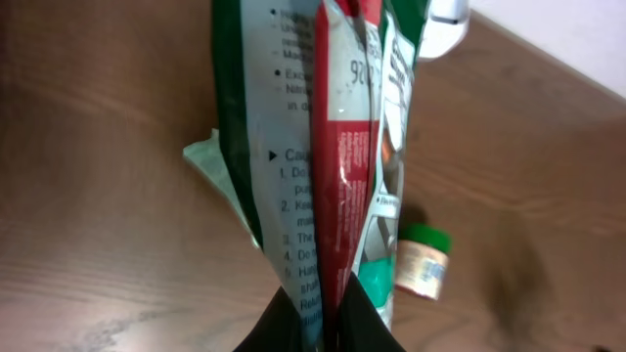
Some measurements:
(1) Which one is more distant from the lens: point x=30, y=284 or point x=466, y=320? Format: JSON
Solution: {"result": "point x=466, y=320"}
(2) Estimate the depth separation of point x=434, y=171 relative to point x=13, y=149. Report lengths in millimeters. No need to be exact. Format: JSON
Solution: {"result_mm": 206}
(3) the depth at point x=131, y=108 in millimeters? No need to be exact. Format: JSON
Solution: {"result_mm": 322}
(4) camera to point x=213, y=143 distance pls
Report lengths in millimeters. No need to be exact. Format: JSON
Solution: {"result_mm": 350}
